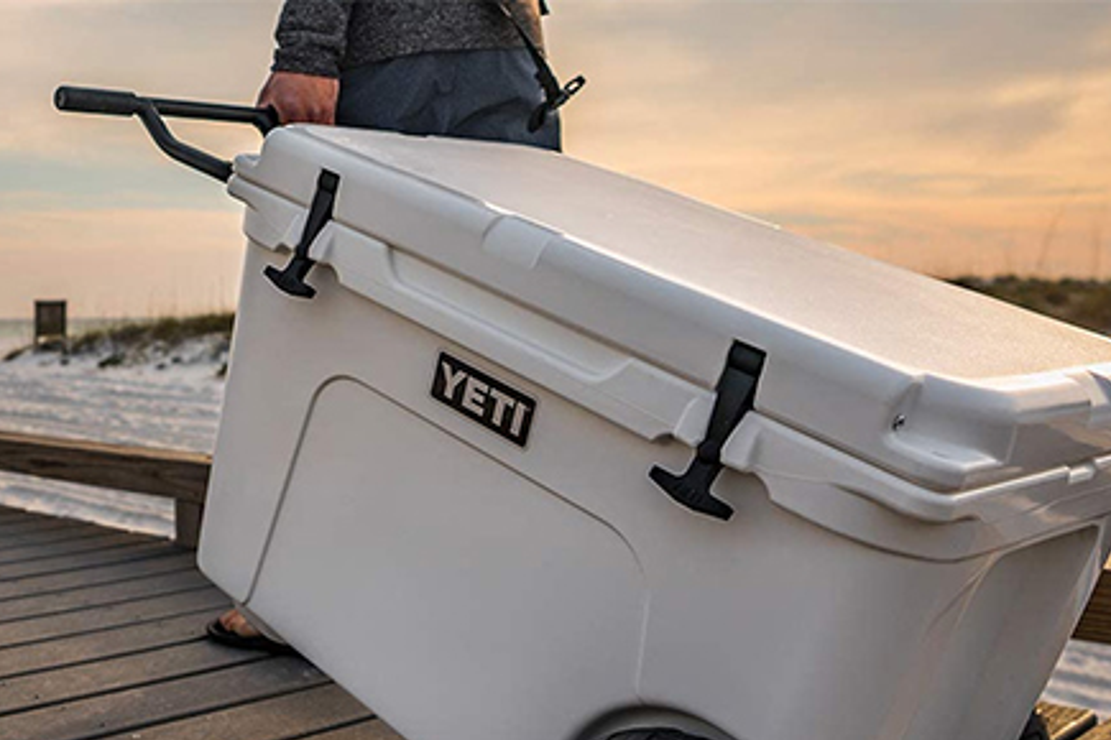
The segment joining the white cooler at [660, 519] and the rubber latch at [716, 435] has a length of 0.10 meters.
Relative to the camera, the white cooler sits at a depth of 1.45 meters.
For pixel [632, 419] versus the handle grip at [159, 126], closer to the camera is pixel [632, 419].
